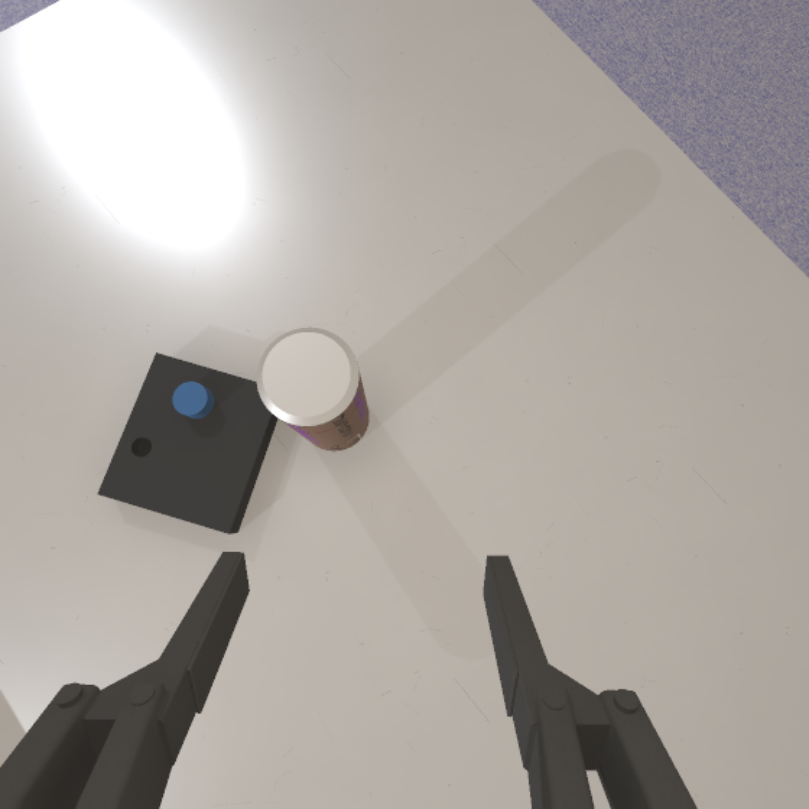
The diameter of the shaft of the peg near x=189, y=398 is 2.5 cm.
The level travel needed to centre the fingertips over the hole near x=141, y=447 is 18.4 cm.
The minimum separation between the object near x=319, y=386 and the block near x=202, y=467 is 1.6 cm.
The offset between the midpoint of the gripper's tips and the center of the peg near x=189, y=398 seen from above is 16.5 cm.
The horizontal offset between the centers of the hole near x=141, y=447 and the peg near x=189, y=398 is 5.0 cm.
